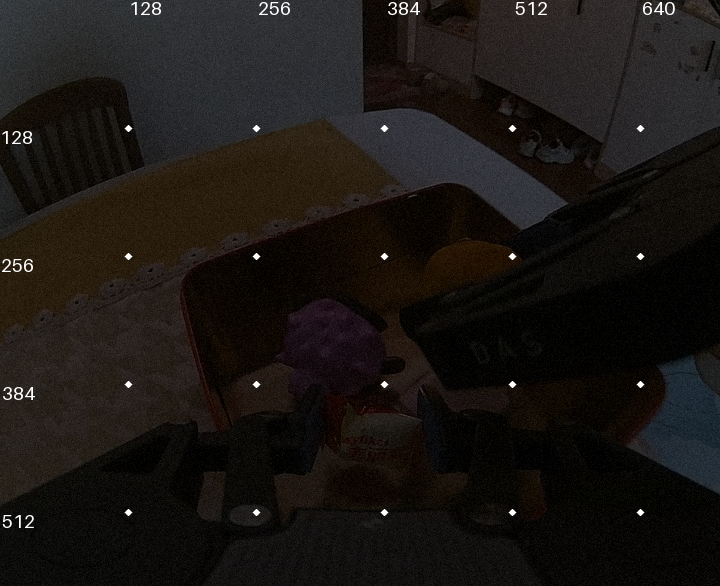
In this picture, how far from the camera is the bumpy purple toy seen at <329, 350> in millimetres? 183
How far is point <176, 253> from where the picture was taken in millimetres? 303
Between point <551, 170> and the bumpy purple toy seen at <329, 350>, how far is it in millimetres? 1960
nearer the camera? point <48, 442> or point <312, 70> point <48, 442>
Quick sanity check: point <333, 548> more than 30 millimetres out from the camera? yes
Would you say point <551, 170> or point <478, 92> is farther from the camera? point <478, 92>
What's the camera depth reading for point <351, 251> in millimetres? 250
